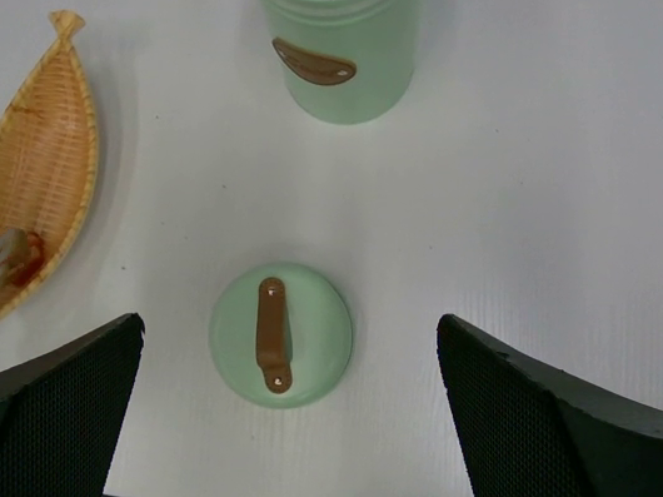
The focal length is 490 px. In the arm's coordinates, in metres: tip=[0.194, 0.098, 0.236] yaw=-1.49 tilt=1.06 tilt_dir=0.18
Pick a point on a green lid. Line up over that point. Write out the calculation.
Green lid: at (315, 331)
Where the gripper would land: (333, 333)
Error right in the picture ≈ -0.013 m
Error up in the picture ≈ 0.002 m
Picture right, in the arm's axes = (cos(yaw), sin(yaw)) = (cos(-1.49), sin(-1.49)) = (0.081, -0.997)
Picture up, in the arm's axes = (-sin(yaw), cos(yaw)) = (0.997, 0.081)
Move = error right × picture right + error up × picture up = -0.013 × (0.081, -0.997) + 0.002 × (0.997, 0.081) = (0.001, 0.013) m
Target = tip + move = (0.194, 0.098) + (0.001, 0.013) = (0.195, 0.111) m
Length of the move = √(0.001² + 0.013²) = 0.013 m
Already lined up (within 0.02 m)? 0.013 < 0.02, so yes
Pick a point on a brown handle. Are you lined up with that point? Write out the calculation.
Brown handle: at (270, 323)
Where the gripper would land: (333, 333)
Error right in the picture ≈ -0.043 m
Error up in the picture ≈ 0.006 m
Picture right, in the arm's axes = (cos(yaw), sin(yaw)) = (cos(-1.49), sin(-1.49)) = (0.081, -0.997)
Picture up, in the arm's axes = (-sin(yaw), cos(yaw)) = (0.997, 0.081)
Move = error right × picture right + error up × picture up = -0.043 × (0.081, -0.997) + 0.006 × (0.997, 0.081) = (0.002, 0.043) m
Target = tip + move = (0.194, 0.098) + (0.002, 0.043) = (0.196, 0.141) m
Length of the move = √(0.002² + 0.043²) = 0.043 m
Lined up (within 0.02 m)? 0.043 ≥ 0.02, so no
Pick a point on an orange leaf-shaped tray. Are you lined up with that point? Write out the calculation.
Orange leaf-shaped tray: at (35, 177)
Where the gripper would land: (333, 333)
Error right in the picture ≈ -0.259 m
Error up in the picture ≈ 0.131 m
Picture right, in the arm's axes = (cos(yaw), sin(yaw)) = (cos(-1.49), sin(-1.49)) = (0.081, -0.997)
Picture up, in the arm's axes = (-sin(yaw), cos(yaw)) = (0.997, 0.081)
Move = error right × picture right + error up × picture up = -0.259 × (0.081, -0.997) + 0.131 × (0.997, 0.081) = (0.110, 0.269) m
Target = tip + move = (0.194, 0.098) + (0.110, 0.269) = (0.304, 0.367) m
Length of the move = √(0.110² + 0.269²) = 0.291 m
Lined up (within 0.02 m)? 0.291 ≥ 0.02, so no
